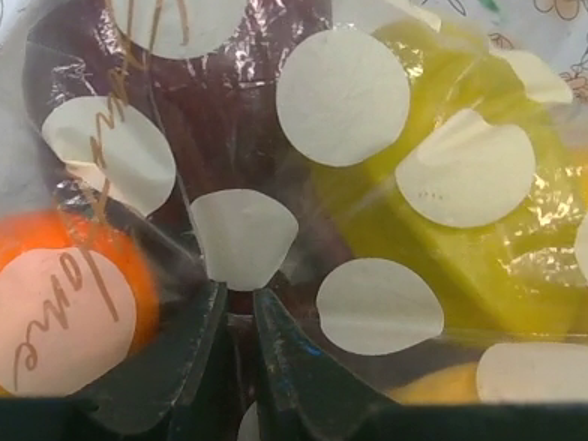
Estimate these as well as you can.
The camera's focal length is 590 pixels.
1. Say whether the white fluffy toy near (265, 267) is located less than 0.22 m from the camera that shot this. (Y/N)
no white fluffy toy in this image
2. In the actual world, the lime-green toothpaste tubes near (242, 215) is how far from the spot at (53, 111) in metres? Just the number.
not in this picture
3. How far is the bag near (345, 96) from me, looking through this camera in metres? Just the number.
0.135
